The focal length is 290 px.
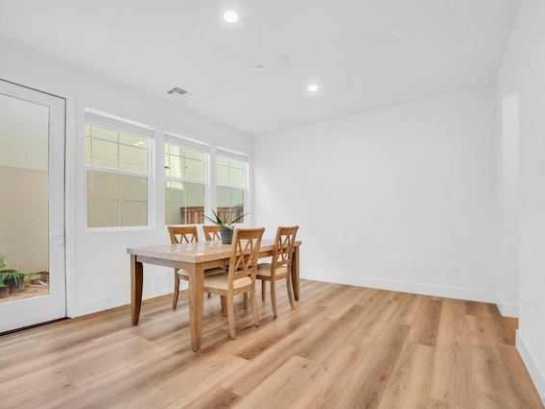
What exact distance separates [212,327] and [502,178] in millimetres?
3412

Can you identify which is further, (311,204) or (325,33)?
(311,204)

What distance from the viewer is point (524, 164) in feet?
6.93

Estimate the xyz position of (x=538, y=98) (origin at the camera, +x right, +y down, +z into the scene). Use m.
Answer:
(1.64, -0.65, 1.77)

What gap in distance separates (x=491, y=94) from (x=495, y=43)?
1081 millimetres

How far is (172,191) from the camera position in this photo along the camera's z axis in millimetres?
4129

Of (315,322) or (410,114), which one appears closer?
(315,322)

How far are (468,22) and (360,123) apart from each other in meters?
2.12

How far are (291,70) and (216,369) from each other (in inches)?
114

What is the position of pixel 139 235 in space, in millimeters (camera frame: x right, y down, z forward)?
(-1703, 399, 3639)

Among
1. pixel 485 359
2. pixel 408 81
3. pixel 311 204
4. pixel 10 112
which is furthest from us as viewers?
pixel 311 204

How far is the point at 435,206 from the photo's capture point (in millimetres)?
3874

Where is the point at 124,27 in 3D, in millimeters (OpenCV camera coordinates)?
(-1237, -1475, 2365)

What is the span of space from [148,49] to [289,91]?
170 centimetres

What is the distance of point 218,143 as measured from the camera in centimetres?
484

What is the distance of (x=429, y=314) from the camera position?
3104 mm

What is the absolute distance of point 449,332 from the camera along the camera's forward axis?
262cm

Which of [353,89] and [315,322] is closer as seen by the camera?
[315,322]

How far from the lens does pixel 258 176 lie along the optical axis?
219 inches

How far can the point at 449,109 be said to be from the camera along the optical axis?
3.78m

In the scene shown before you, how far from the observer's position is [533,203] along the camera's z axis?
188 cm

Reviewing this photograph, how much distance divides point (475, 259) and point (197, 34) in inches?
158

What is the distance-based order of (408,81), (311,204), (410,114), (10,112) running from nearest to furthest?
(10,112)
(408,81)
(410,114)
(311,204)
